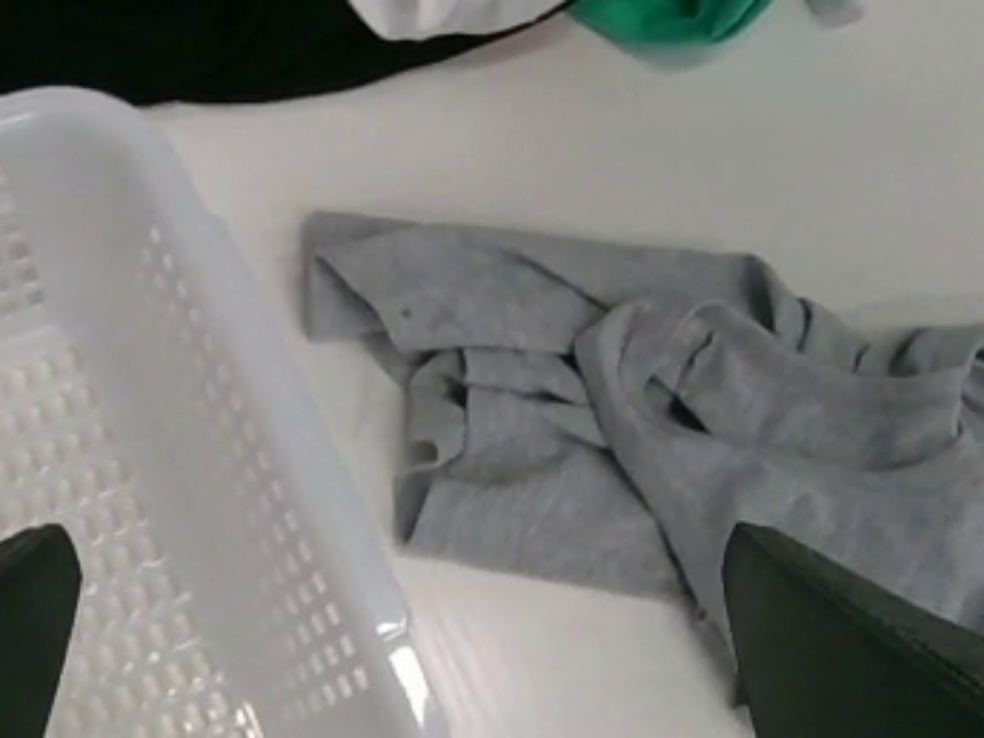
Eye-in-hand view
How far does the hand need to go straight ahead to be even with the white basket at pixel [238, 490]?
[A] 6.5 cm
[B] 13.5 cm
[B]
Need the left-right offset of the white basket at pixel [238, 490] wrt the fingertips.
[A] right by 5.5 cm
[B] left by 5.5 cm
[B]
